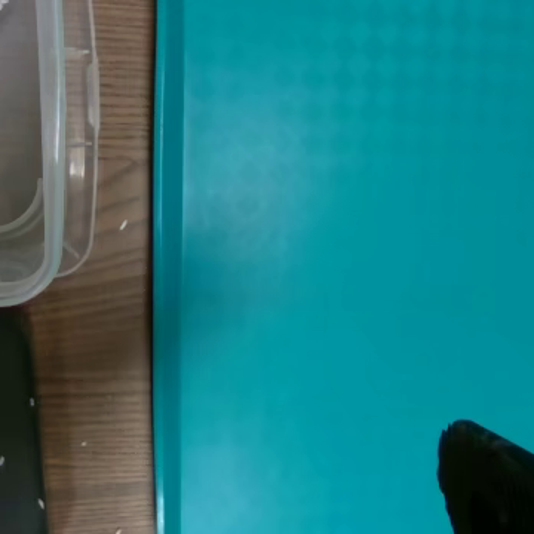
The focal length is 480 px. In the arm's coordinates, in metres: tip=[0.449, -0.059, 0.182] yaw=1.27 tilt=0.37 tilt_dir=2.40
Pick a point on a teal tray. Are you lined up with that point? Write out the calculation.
Teal tray: at (404, 140)
Where the gripper would land: (157, 289)
Error right in the image ≈ 0.146 m
Error up in the image ≈ 0.087 m
Image right, in the arm's axes = (cos(yaw), sin(yaw)) = (cos(1.27), sin(1.27)) = (0.296, 0.955)
Image up, in the arm's axes = (-sin(yaw), cos(yaw)) = (-0.955, 0.296)
Move = error right × image right + error up × image up = 0.146 × (0.296, 0.955) + 0.087 × (-0.955, 0.296) = (-0.040, 0.165) m
Goal = tip + move = (0.449, -0.059) + (-0.040, 0.165) = (0.409, 0.106) m
Length of the move = √((-0.040)² + 0.165²) = 0.170 m
Lined up (within 0.02 m)? 0.170 ≥ 0.02, so no
